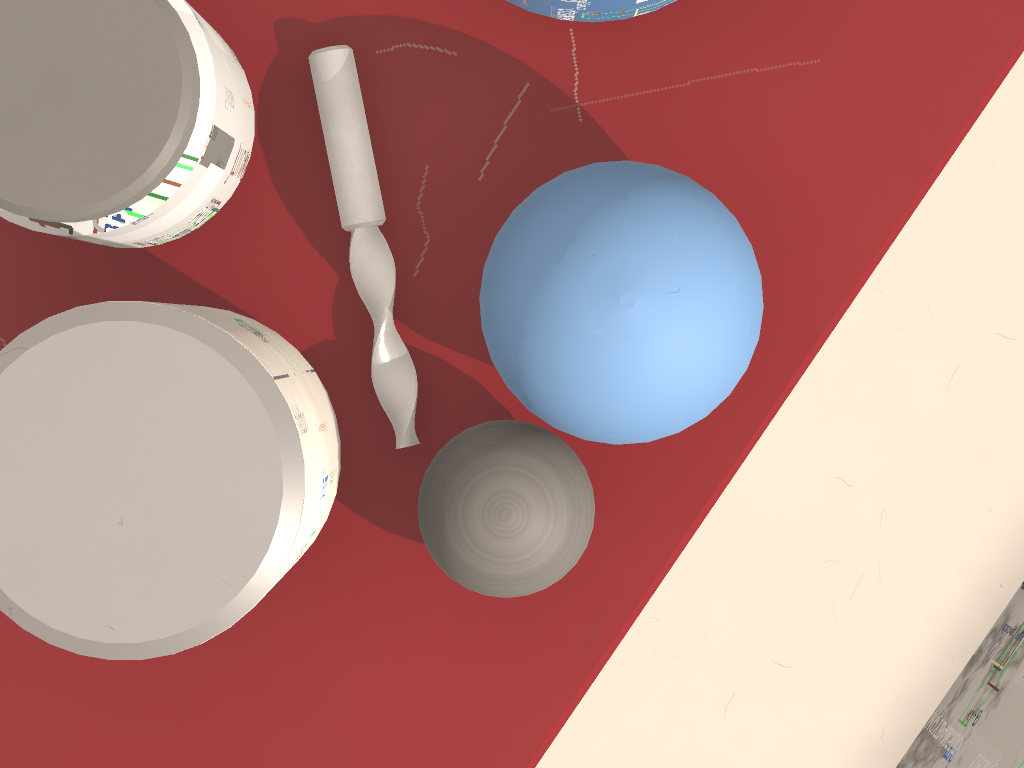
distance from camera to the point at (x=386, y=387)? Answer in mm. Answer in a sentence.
Relative to the camera, the point at (x=386, y=387) sits at a depth of 585 mm.
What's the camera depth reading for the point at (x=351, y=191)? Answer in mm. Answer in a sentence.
Relative to the camera, the point at (x=351, y=191) sits at a depth of 580 mm.
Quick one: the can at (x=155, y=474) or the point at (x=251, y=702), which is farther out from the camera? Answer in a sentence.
Of the point at (x=251, y=702) and the can at (x=155, y=474), the more distant from the viewpoint is the point at (x=251, y=702).
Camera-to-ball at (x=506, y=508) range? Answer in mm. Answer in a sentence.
The estimated depth of the ball at (x=506, y=508) from the camera is 550 mm.
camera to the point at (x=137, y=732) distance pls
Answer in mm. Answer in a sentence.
The point at (x=137, y=732) lies at roughly 594 mm from the camera.
